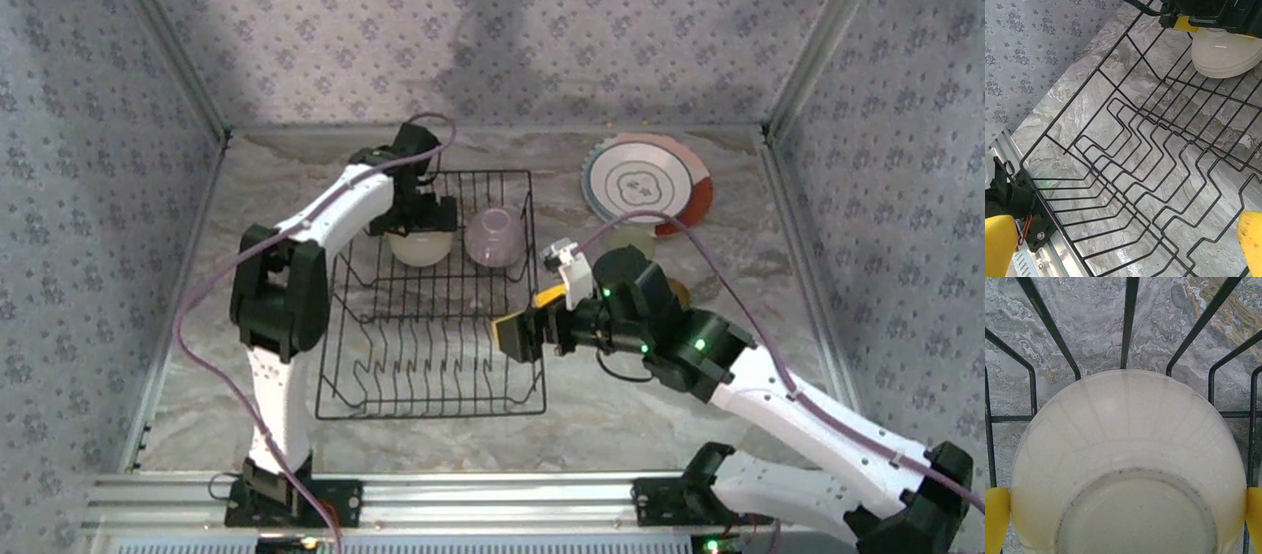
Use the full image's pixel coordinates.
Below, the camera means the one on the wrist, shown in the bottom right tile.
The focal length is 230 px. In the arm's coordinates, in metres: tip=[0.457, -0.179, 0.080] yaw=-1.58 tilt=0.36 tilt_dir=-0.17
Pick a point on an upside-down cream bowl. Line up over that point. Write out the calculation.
Upside-down cream bowl: at (1129, 461)
Spot straight below the gripper: (1126, 500)
Gap right in the image ≈ 0.000 m
Gap up in the image ≈ 0.023 m
Image right, in the arm's axes = (cos(yaw), sin(yaw)) = (cos(-1.58), sin(-1.58)) = (-0.009, -1.000)
Image up, in the arm's axes = (-sin(yaw), cos(yaw)) = (1.000, -0.009)
Move = gap right * image right + gap up * image up = 0.000 * (-0.009, -1.000) + 0.023 * (1.000, -0.009) = (0.023, 0.000) m
Target = tip + move = (0.457, -0.179) + (0.023, 0.000) = (0.480, -0.179) m
Length of the move = sqrt(0.023^2 + 0.000^2) = 0.023 m
Lined up to begin with (within 0.02 m)? 0.023 >= 0.02, so no
